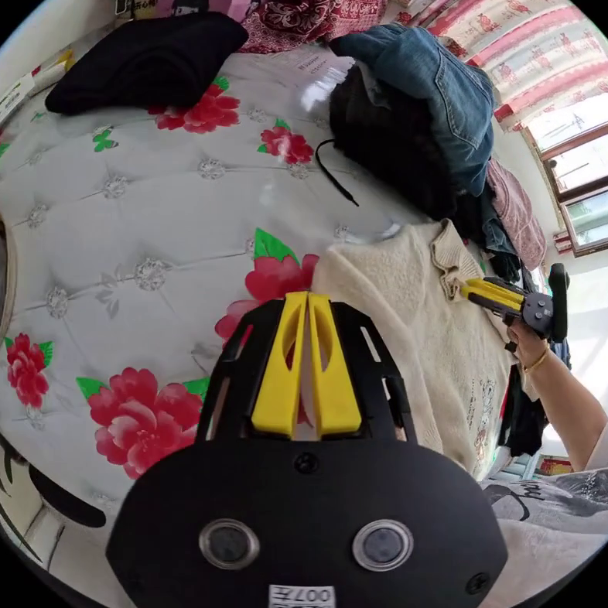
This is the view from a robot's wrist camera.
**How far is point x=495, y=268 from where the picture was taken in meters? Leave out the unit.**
0.563

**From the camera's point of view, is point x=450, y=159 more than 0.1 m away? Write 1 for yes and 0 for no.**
1

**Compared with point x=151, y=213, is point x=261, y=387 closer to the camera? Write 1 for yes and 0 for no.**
1

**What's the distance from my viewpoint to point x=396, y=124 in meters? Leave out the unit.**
0.255

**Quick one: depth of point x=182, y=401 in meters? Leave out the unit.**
0.195

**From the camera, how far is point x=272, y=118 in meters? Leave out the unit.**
0.278

